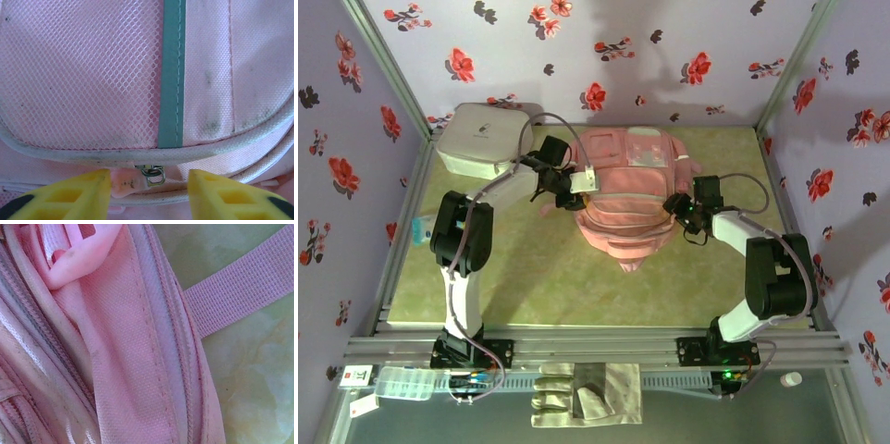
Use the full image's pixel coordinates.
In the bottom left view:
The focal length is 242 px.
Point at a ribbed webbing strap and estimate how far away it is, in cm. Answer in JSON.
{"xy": [262, 274], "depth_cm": 10.8}
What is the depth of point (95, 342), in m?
0.086
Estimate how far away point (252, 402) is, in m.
0.114
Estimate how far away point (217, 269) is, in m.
0.118
